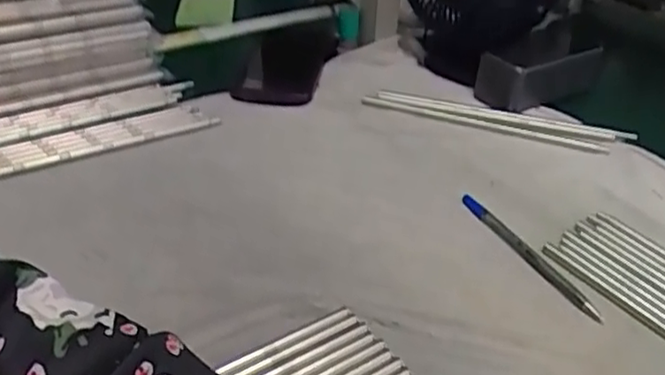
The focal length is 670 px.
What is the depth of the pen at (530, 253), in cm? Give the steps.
Edges: (463, 195), (602, 320)
Actual size across the view ≈ 13.2 cm
Size in pixels = sqrt((602 - 463)^2 + (320 - 195)^2) = 187 px
Depth = focal length * actual size / size in pixels = 670 * 13.2 / 187 = 47.3 cm
